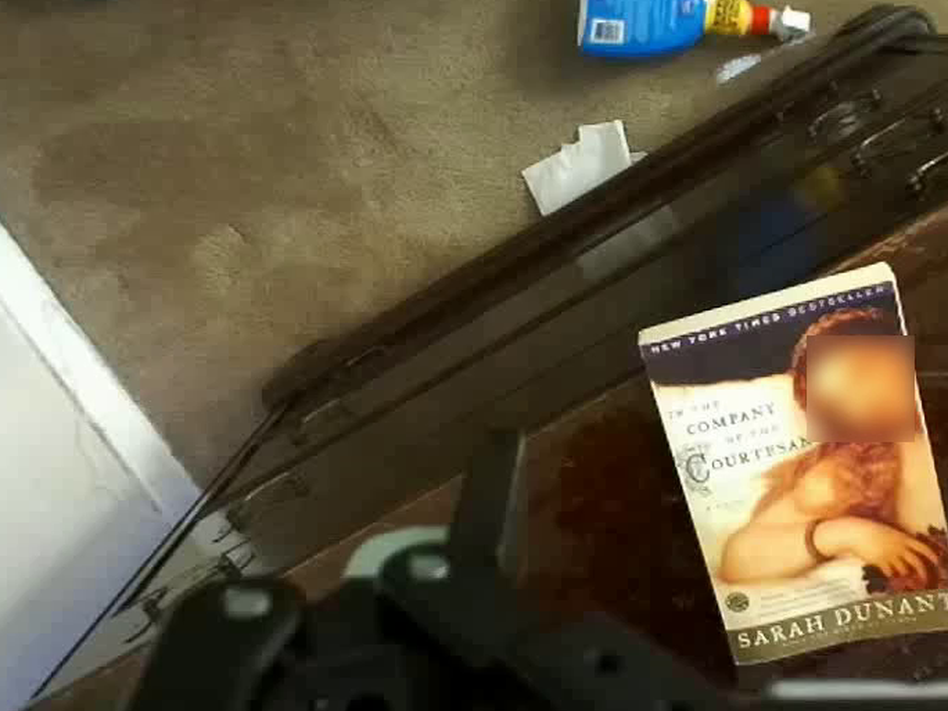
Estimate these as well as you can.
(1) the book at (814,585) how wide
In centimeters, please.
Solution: 13.8 centimetres or so.
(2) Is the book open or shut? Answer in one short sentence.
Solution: The book is shut.
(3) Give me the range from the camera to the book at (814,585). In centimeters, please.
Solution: It's about 58.8 centimetres away.
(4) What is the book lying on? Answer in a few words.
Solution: A dark wooden surface
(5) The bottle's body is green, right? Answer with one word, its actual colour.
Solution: Blue
